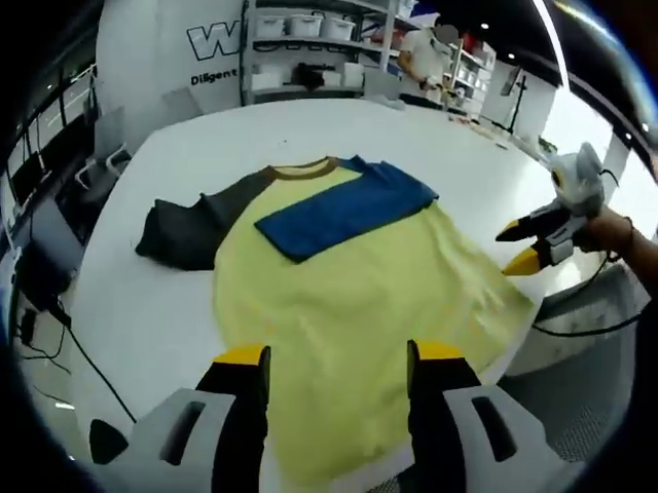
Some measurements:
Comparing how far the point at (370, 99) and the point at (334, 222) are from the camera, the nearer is the point at (334, 222).
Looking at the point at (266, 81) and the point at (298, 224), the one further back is the point at (266, 81).
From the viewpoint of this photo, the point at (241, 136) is 0.503 m away.
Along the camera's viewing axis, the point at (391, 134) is 0.595 m out.
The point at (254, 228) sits 0.264 m from the camera.
